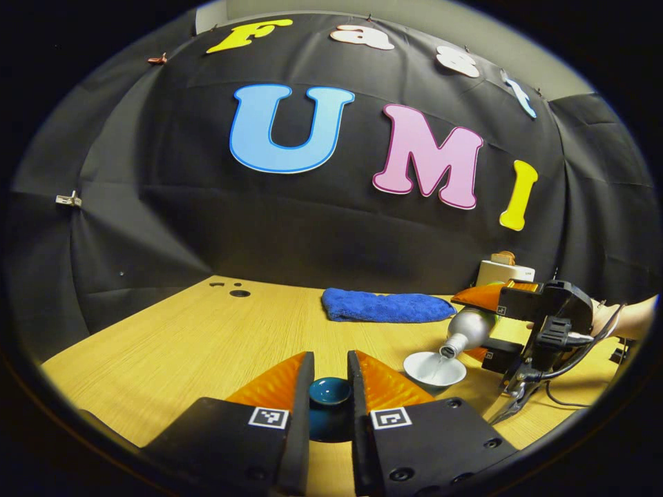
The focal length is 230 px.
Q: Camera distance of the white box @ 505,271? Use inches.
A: approx. 21in
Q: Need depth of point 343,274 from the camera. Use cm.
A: approx. 64cm
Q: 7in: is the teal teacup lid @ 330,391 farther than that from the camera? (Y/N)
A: N
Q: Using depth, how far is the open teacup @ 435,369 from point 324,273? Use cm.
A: approx. 46cm
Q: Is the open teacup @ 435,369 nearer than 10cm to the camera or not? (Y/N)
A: N
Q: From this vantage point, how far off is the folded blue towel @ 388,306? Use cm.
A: approx. 49cm
